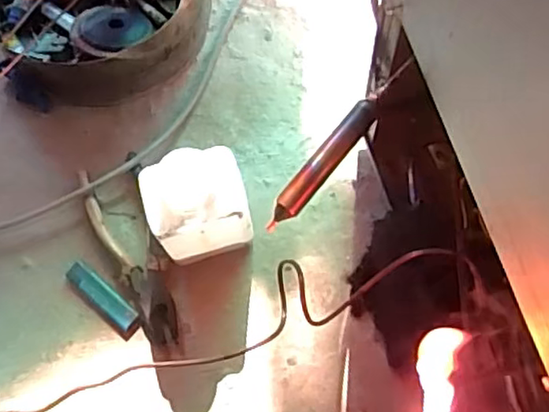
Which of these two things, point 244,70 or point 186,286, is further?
point 244,70

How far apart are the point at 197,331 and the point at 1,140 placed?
0.298 m

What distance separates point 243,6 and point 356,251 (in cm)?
31.4

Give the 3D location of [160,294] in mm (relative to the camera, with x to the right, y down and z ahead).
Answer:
(-107, 83, 584)

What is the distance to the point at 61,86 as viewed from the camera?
654 mm

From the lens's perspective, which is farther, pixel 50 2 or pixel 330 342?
pixel 50 2

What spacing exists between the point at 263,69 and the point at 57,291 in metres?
0.314

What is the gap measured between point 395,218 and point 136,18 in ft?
1.110

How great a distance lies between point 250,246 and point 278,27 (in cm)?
25.8

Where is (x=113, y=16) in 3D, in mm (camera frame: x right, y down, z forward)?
(-169, -198, 638)

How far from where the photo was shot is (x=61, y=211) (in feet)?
2.005

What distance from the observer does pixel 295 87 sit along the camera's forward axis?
0.662 metres

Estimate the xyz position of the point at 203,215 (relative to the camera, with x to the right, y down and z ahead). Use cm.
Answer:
(-5.6, 0.8, 49.1)

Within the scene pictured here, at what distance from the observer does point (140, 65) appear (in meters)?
0.598

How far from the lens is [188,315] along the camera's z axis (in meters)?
0.588

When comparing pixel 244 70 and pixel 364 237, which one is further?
pixel 244 70

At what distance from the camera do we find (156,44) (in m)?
0.593

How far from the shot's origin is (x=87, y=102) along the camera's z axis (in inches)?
25.88

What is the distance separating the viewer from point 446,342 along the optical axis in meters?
0.346

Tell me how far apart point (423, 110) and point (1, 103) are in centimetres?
44.8

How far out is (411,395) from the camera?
552mm
